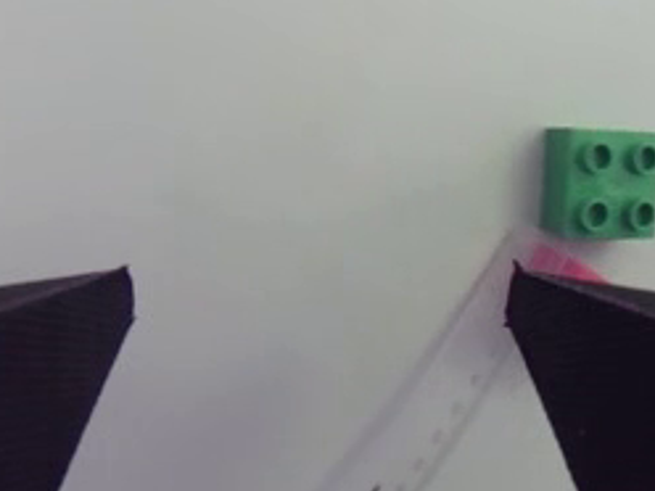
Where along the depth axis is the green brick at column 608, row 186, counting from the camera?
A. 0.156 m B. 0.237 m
A.

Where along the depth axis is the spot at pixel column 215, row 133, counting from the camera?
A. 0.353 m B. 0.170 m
B.

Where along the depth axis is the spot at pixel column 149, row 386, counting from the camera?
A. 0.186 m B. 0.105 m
A.

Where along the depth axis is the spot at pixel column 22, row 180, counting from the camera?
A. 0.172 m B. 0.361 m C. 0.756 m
A.

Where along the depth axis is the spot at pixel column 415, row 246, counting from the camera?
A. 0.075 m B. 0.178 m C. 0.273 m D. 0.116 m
B.

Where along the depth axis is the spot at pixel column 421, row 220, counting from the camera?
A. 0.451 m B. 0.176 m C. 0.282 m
B.

